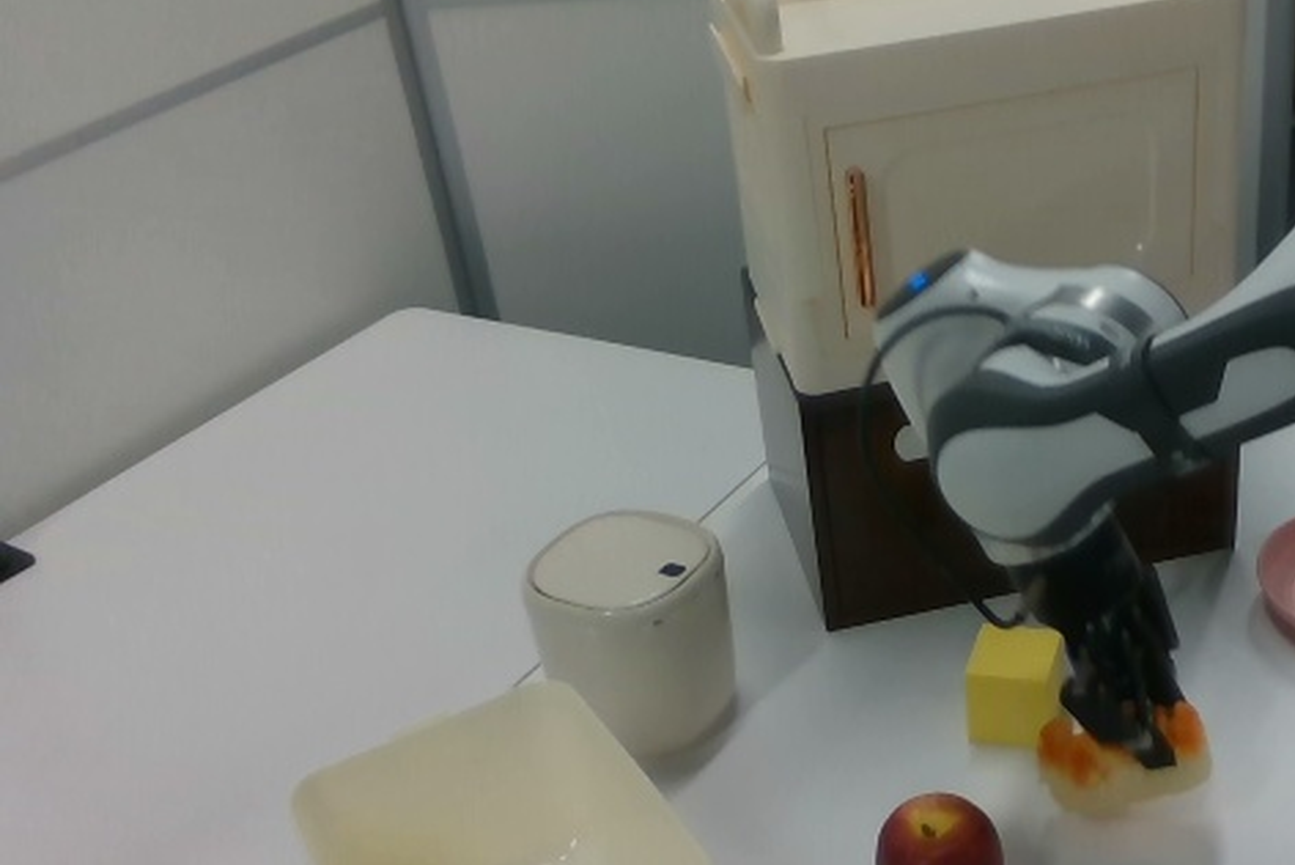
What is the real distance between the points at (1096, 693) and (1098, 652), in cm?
2.9
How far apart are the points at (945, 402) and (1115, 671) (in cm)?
26.1
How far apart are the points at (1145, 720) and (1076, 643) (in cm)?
7.1
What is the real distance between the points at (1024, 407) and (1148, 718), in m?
0.305
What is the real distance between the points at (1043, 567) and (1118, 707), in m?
0.096
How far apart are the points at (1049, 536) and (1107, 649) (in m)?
0.190
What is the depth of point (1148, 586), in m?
1.091
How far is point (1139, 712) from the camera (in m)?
1.042
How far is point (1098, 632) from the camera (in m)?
1.020
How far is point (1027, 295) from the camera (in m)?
0.910
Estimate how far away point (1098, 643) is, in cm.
101.8
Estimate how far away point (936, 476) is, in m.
0.863
